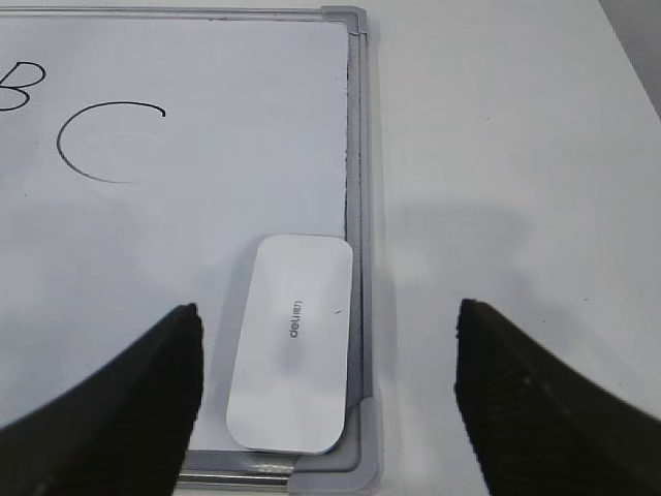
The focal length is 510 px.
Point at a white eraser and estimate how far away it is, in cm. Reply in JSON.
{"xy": [294, 342], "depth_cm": 27.7}
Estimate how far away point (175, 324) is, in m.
0.103
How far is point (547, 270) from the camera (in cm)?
34.4
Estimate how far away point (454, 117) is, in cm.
43.1
